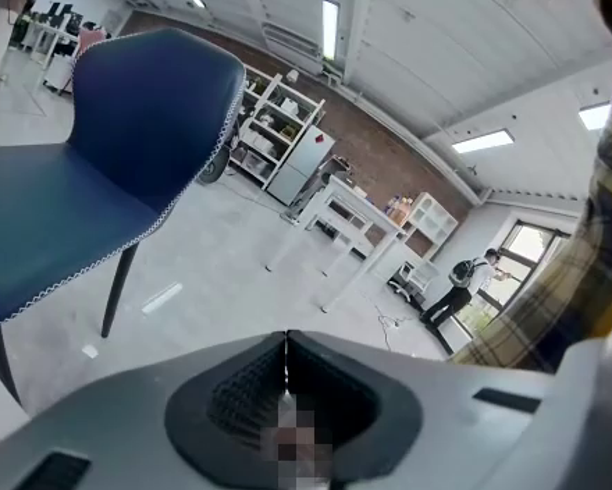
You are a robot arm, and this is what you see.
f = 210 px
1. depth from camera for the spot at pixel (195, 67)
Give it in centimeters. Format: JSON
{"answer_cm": 32.5}
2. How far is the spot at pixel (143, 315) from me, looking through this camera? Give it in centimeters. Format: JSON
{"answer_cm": 59.3}
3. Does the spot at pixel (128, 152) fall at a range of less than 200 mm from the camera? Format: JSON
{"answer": false}
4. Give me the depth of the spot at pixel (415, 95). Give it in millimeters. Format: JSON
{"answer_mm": 2843}
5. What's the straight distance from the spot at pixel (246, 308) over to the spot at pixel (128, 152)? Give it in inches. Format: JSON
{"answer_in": 33.9}
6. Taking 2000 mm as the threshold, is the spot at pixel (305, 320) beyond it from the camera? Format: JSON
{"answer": false}
